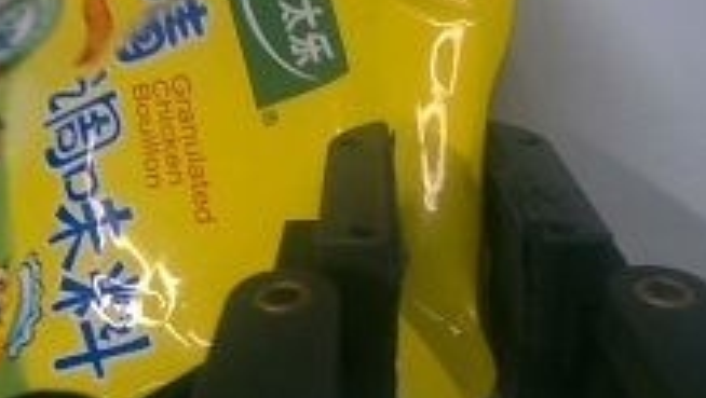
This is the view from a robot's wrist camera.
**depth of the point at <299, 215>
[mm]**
Roughly 99 mm

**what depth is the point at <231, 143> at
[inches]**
Roughly 5.1 in

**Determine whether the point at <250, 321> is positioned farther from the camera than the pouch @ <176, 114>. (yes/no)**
No

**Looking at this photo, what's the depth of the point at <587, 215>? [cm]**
Roughly 7.3 cm

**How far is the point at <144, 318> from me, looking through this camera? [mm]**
Roughly 117 mm

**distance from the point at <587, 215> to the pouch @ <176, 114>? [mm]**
Roughly 88 mm

